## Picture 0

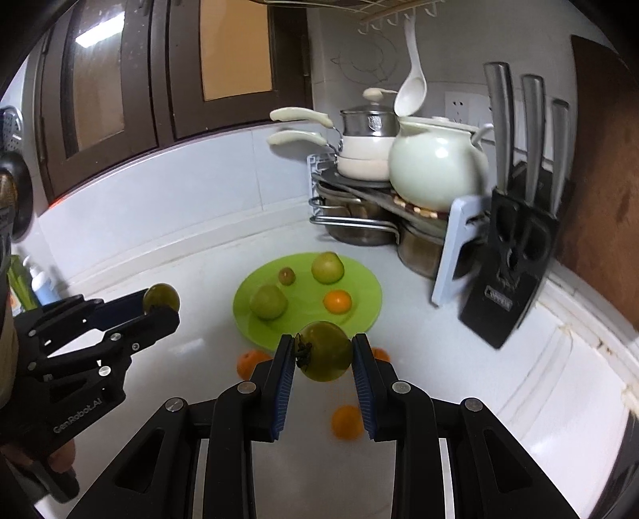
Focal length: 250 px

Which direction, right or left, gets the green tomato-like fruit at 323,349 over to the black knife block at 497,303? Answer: right
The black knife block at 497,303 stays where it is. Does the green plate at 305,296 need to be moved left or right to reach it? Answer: right
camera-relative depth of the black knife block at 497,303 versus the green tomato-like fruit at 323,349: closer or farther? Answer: farther
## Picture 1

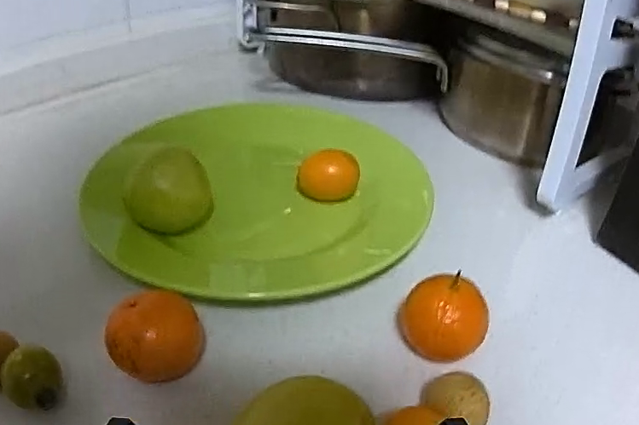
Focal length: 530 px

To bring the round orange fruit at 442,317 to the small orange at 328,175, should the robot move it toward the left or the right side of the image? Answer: left
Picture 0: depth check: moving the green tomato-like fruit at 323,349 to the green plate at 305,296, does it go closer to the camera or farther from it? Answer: farther
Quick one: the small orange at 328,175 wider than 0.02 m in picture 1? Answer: yes
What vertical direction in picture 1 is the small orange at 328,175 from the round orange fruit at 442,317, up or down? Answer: up
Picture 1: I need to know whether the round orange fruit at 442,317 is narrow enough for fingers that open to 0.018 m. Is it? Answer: no
